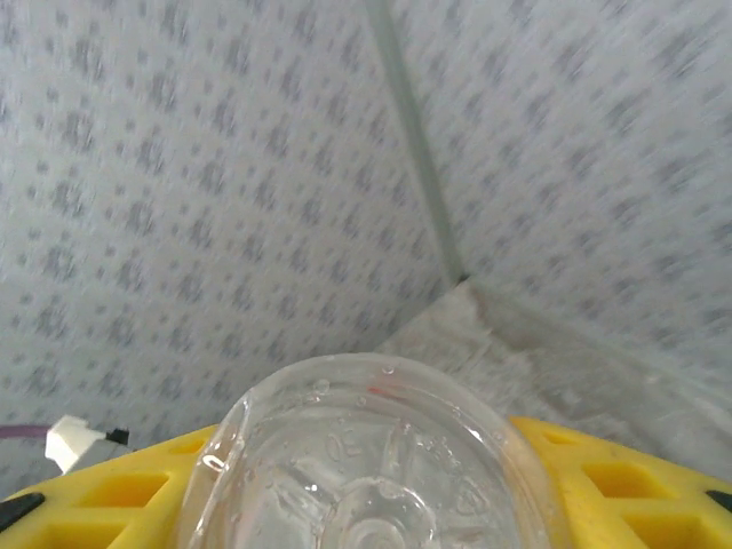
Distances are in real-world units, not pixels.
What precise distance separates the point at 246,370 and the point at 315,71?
1.687 ft

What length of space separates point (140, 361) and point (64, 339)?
0.356 feet

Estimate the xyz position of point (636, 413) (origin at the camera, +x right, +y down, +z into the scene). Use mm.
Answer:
(363, 187, 598)

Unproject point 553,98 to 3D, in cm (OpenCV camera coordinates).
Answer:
(23.5, -22.4, 56.3)

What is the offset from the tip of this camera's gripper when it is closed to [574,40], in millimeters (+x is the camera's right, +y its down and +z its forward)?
(233, -300, 405)

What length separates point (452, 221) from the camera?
2.990 ft

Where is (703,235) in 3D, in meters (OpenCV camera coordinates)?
(0.384, -0.046, 0.505)

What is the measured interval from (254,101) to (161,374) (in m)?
0.45

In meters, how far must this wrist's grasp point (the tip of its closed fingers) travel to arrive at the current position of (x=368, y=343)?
0.85

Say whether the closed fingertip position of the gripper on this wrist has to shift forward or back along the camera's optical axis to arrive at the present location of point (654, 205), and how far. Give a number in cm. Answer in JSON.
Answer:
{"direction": "forward", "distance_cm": 43.9}

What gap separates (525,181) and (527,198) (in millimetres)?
31

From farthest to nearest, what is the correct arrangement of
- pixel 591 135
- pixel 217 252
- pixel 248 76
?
pixel 217 252 > pixel 248 76 > pixel 591 135

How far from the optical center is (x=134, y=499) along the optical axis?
0.237 feet

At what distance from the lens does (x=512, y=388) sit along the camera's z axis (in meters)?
0.70

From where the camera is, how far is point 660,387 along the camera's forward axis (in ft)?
2.02

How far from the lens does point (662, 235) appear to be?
1.794ft

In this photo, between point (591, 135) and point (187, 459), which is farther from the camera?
point (591, 135)

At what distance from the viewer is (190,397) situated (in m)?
0.75

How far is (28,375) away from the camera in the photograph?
60.9 centimetres

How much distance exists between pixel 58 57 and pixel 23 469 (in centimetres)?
56.5

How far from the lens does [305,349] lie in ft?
2.79

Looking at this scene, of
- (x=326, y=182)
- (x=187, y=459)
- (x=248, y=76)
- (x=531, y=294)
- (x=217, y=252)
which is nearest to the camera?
(x=187, y=459)

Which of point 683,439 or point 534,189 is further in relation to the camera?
point 534,189

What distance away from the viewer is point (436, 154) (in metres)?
0.83

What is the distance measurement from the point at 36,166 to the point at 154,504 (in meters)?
0.64

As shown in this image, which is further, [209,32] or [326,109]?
[326,109]

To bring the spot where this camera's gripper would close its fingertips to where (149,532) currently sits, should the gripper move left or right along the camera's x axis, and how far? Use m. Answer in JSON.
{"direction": "left", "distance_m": 0.029}
